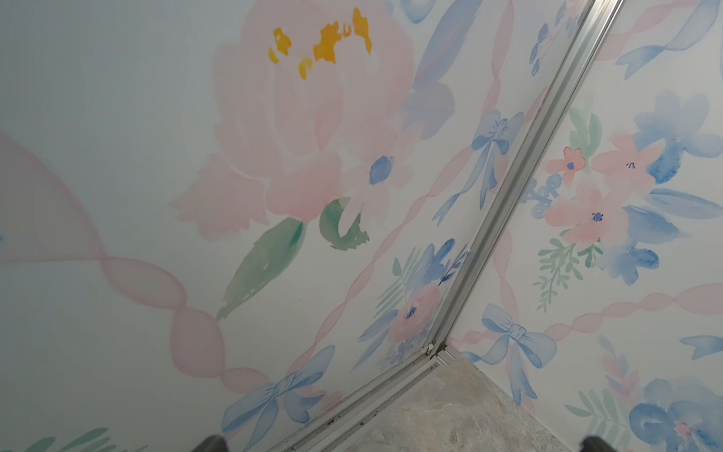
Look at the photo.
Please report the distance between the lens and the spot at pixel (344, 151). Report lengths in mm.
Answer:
Approx. 276 millimeters
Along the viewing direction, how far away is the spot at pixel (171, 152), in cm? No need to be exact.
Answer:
Approx. 19 centimeters
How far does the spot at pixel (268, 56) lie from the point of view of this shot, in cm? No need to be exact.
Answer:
Approx. 20 centimeters
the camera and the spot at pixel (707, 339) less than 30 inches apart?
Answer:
Yes
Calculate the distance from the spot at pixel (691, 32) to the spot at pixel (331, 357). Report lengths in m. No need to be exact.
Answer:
Approx. 0.62 meters
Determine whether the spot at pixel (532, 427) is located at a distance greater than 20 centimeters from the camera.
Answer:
Yes
